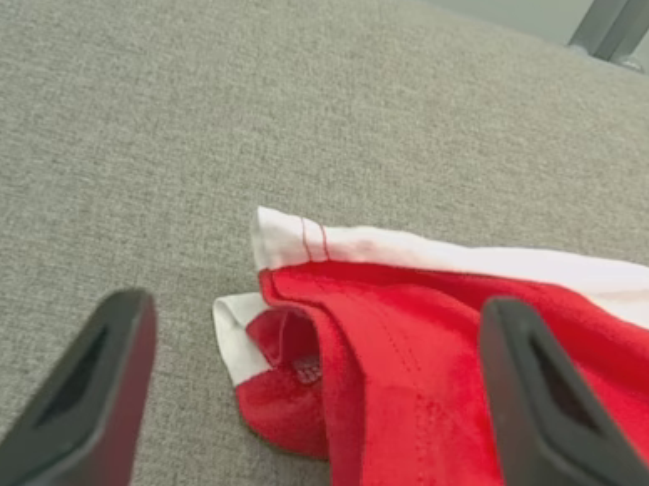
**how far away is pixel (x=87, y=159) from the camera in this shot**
24.0 cm.

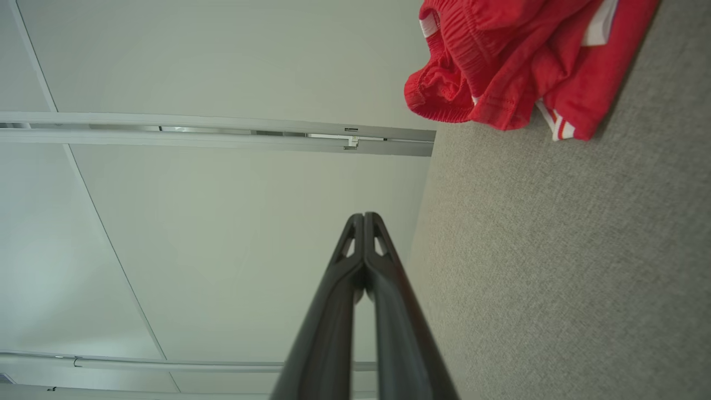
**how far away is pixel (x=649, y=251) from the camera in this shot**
11.6 cm.

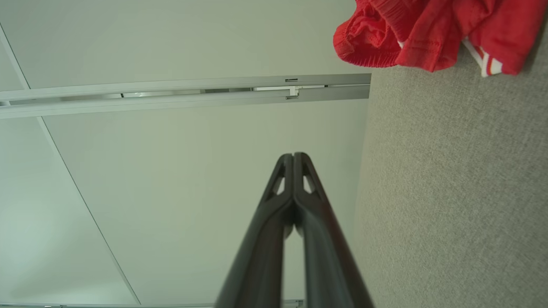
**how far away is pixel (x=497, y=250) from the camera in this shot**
15.1 cm.

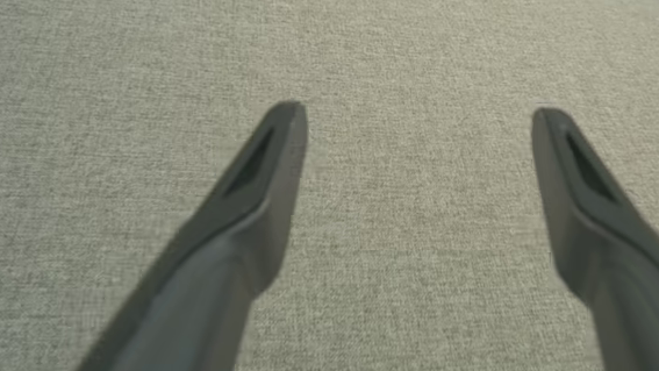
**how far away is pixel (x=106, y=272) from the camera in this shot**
18.4 cm.

